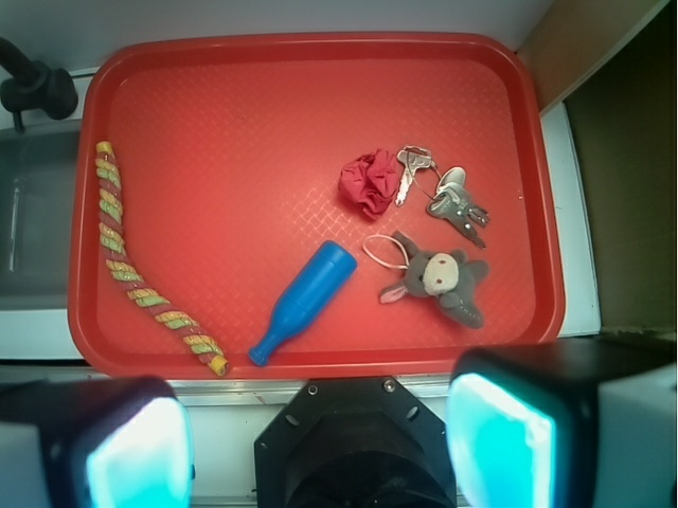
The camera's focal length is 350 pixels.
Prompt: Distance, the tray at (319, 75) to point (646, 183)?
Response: I'd say 0.276 m.

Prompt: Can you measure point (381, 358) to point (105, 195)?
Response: About 0.259 m apart.

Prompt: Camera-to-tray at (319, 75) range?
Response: It's about 0.305 m away.

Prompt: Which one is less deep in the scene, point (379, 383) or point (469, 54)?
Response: Closer: point (379, 383)

